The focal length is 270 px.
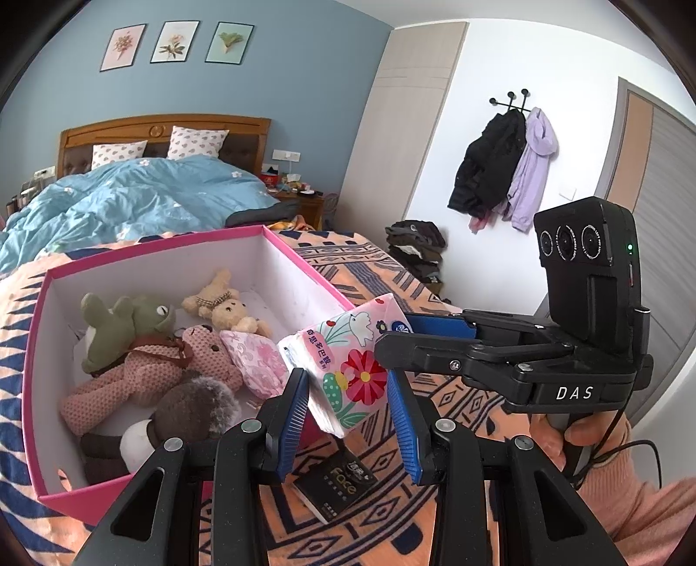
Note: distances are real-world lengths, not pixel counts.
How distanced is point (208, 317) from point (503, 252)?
1514 mm

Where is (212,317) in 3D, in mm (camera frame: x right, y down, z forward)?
(-158, 12, 280)

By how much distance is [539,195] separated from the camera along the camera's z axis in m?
1.056

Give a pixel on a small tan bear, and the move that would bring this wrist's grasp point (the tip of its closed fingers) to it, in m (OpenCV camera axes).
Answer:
(222,305), offset (-0.149, -0.037, 0.156)

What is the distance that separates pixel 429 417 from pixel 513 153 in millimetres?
1498

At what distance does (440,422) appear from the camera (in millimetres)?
78

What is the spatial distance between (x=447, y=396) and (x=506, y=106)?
171.0 cm

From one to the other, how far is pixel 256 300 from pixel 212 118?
1.924 meters

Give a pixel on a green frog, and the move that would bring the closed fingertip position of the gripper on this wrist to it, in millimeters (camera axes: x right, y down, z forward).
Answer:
[126, 322], offset (-219, -19, 65)

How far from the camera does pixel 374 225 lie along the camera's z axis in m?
2.164

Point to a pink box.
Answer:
(38, 392)

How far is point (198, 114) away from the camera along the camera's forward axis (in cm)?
132.9

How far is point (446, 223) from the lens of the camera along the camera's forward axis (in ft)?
5.328

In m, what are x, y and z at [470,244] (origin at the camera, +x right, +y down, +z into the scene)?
(0.740, -0.383, 1.509)

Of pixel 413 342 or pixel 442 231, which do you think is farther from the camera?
pixel 442 231

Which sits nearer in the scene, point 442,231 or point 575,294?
point 575,294

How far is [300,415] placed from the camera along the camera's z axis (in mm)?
97

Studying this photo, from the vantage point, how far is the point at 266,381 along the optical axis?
23.4cm

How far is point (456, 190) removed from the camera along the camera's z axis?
4.768 ft

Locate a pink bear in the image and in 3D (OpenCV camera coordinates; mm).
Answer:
(144,369), at (-160, 49, 159)
